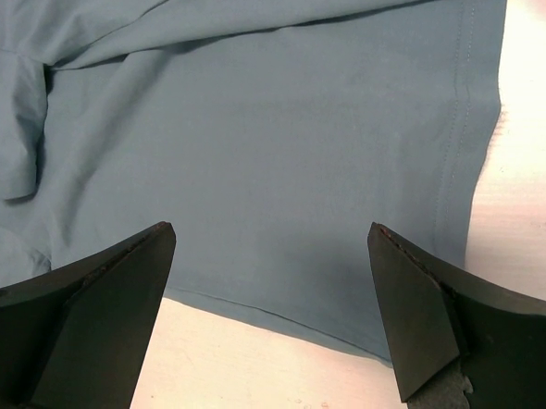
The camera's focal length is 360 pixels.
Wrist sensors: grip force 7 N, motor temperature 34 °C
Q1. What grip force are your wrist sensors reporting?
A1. 7 N

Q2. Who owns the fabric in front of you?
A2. I can't tell from the photo who owns it.

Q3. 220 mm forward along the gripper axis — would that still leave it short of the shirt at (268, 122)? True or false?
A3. false

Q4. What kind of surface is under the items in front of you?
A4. A pale, light wood-like surface.

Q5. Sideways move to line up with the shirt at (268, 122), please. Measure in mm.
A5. 7 mm left

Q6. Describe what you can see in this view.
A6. A piece of grey-blue fabric with a stitched hem lies spread over a pale surface, with some folds toward the top and left. Two dark gripper fingers reach in from the lower left and lower right corners.

